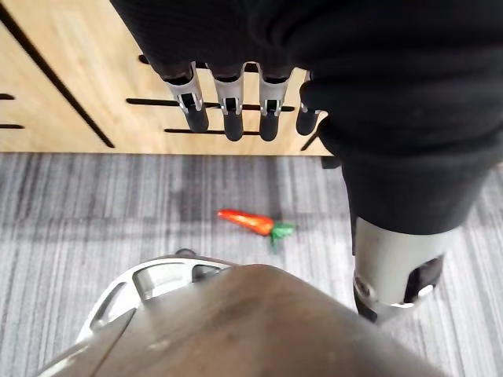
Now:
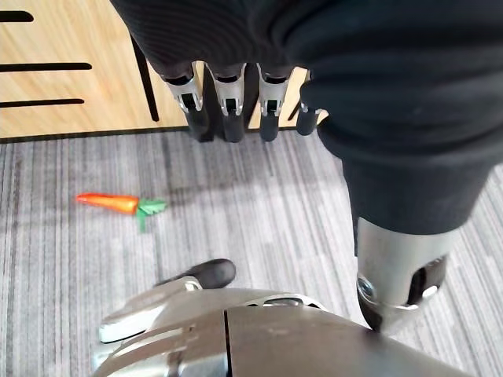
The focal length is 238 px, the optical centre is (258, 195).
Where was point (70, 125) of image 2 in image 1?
[221, 151]
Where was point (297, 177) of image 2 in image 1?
hidden
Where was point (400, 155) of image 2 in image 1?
on the gripper
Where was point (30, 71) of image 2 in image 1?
hidden
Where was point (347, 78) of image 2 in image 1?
on the gripper
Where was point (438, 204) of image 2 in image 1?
on the gripper
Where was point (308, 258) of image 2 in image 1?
[424, 306]
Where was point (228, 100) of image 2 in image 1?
on the gripper
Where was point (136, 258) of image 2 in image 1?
hidden
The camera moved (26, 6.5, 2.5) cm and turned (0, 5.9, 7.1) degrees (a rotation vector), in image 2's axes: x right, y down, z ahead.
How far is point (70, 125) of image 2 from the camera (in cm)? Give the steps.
Match in image 1: (221, 151)
Lens distortion: small
Corrected for the turn = (221, 151) rotated by (0, -5.9, -7.1) degrees = (190, 157)
Parallax in x = 190 − 70 = 120 px
Pixels from centre = 190 − 258 = -68 px
Depth = (focal length × move right − pixels from centre × move ahead) / parallax = (238 × 26 − (-68) × 2.5) / 120 = (6188 − (-170)) / 120 = 6358 / 120 = 53.0 cm
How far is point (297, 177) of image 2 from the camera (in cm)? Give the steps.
Match in image 1: hidden, so can't triangulate
Depth ≈ 69.7 cm
